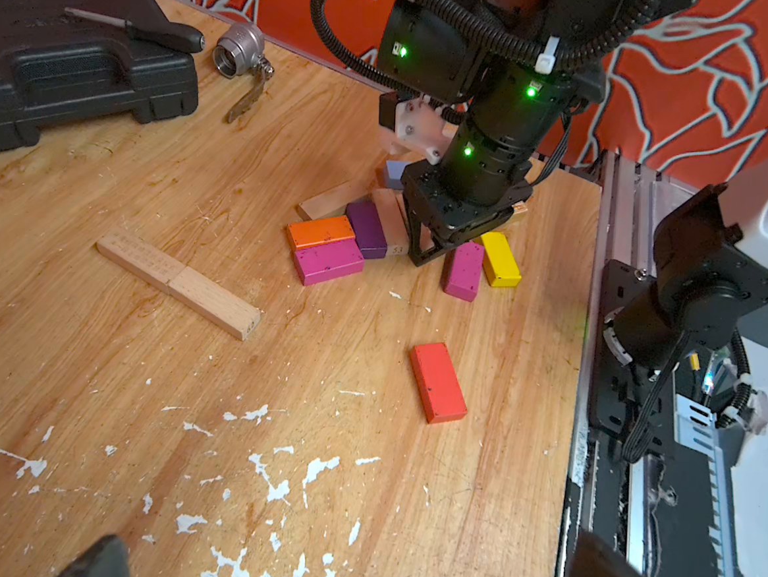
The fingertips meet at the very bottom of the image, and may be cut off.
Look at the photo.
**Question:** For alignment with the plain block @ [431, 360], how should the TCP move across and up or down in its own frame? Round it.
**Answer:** 3 inches right, then 5 inches down

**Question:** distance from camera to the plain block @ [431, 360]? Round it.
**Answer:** 15 inches

